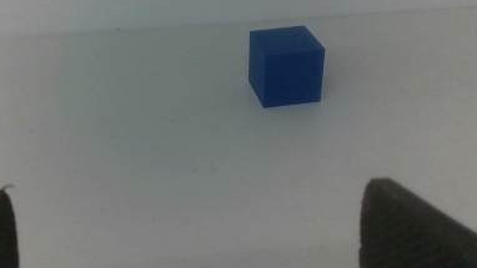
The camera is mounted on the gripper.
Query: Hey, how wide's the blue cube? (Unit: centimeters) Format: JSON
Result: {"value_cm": 6.4}
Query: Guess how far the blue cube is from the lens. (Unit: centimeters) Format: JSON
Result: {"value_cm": 45.4}
